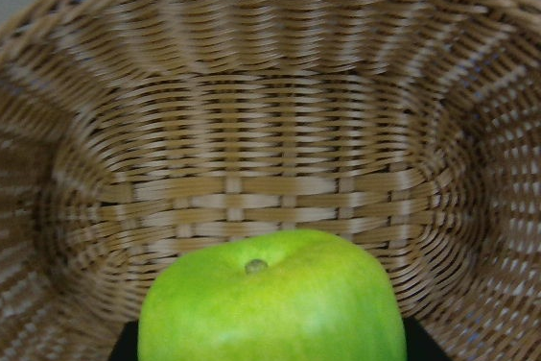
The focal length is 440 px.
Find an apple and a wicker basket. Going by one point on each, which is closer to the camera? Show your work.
Apple: pixel (286, 316), depth: about 12.2 cm
Wicker basket: pixel (164, 110), depth: about 25.7 cm
Depths: 12.2 < 25.7
Closer to the camera: apple
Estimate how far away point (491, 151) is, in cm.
26.6
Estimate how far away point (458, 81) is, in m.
0.26
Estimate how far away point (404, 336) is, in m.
0.14
